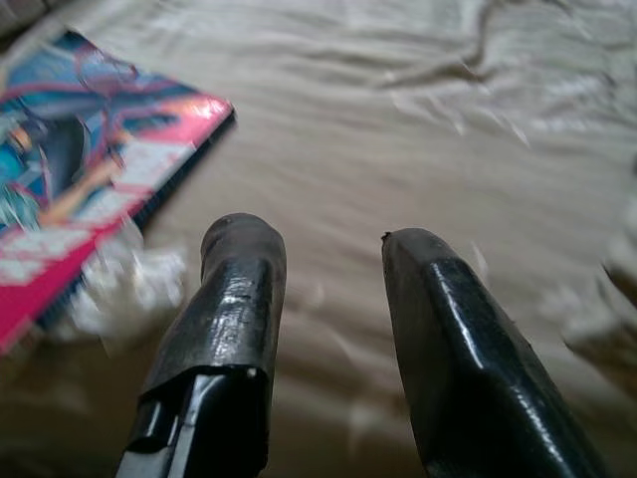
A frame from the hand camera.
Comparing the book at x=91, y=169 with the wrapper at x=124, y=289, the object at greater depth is the book.
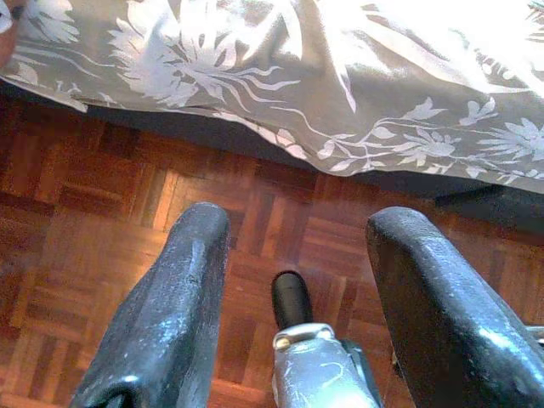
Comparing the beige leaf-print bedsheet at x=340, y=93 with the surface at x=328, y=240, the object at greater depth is the surface at x=328, y=240.
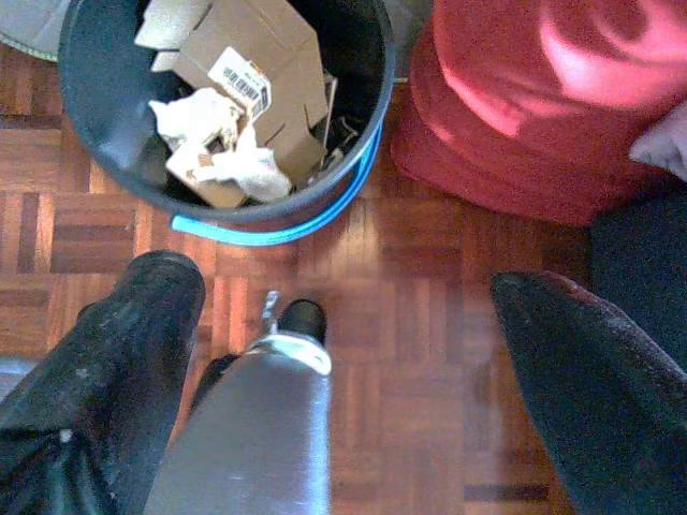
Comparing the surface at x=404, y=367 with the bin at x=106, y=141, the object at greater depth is the surface at x=404, y=367.
